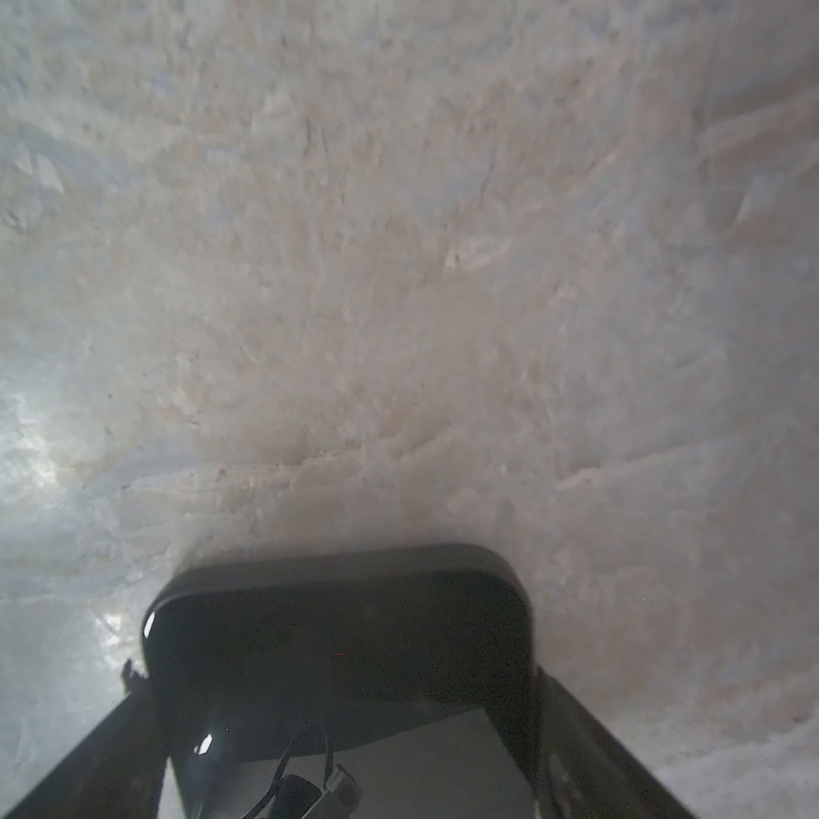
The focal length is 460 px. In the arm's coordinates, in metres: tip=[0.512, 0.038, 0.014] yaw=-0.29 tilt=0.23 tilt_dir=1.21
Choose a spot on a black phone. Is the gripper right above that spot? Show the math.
Black phone: at (347, 686)
Going straight down, the gripper lands at: (353, 684)
Error right in the image ~ -0.001 m
Error up in the image ~ 0.007 m
Image right, in the arm's axes = (cos(yaw), sin(yaw)) = (cos(-0.29), sin(-0.29)) = (0.958, -0.286)
Image up, in the arm's axes = (-sin(yaw), cos(yaw)) = (0.286, 0.958)
Move = error right * image right + error up * image up = -0.001 * (0.958, -0.286) + 0.007 * (0.286, 0.958) = (0.001, 0.007) m
Goal = tip + move = (0.512, 0.038) + (0.001, 0.007) = (0.513, 0.045) m
Distance to move = sqrt(0.001**2 + 0.007**2) = 0.007 m
Lined up (within 0.02 m)? 0.007 < 0.02, so yes
